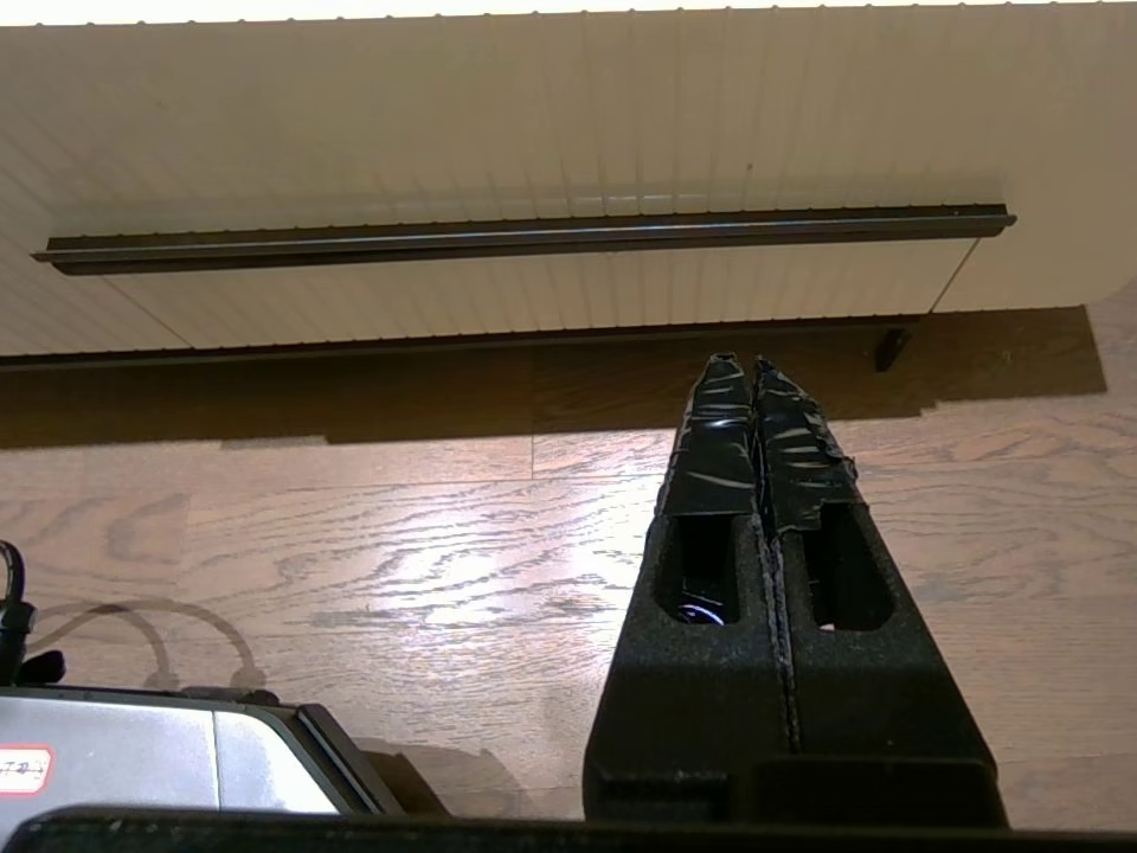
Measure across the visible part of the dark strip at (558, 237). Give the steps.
Physical span ≈ 58.9 cm
Endpoints: (34, 257), (1016, 220)
Apparent span = √((1016 - 34)² + (257 - 220)²) = 983 px
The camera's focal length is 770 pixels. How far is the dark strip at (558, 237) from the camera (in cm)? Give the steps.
Depth = focal length × physical span / apparent span = 770 × 58.9 / 983 = 46.1 cm
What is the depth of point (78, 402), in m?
0.711
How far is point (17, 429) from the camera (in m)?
0.701
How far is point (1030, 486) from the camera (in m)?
0.698
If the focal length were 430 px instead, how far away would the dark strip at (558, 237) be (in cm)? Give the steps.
Depth = focal length × physical span / apparent span = 430 × 58.9 / 983 = 25.8 cm
